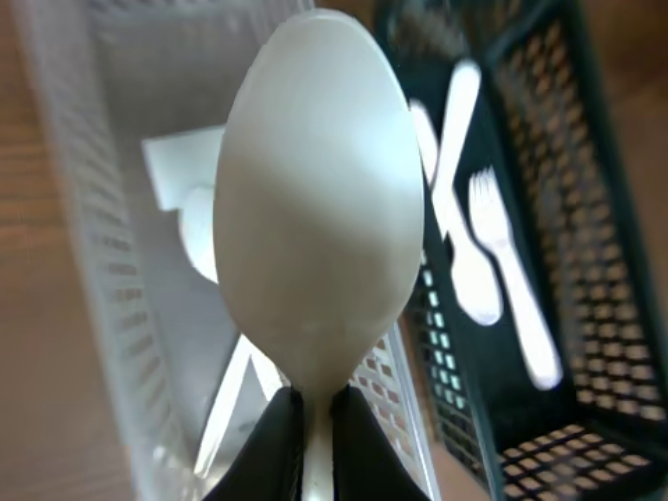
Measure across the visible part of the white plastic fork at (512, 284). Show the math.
Physical size ≈ 15.6 cm
Opposite edges: (474, 176), (549, 388)
Apparent size = √((549 − 474)² + (388 − 176)²) = 225 px
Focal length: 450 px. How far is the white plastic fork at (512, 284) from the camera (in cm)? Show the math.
Depth = focal length × physical size ÷ apparent size = 450 × 15.6 ÷ 225 = 31.2 cm
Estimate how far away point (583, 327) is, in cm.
29.0
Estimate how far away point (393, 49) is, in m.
0.30
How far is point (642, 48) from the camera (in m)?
0.37
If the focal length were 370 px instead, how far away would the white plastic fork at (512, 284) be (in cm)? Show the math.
Depth = focal length × physical size ÷ apparent size = 370 × 15.6 ÷ 225 = 25.7 cm
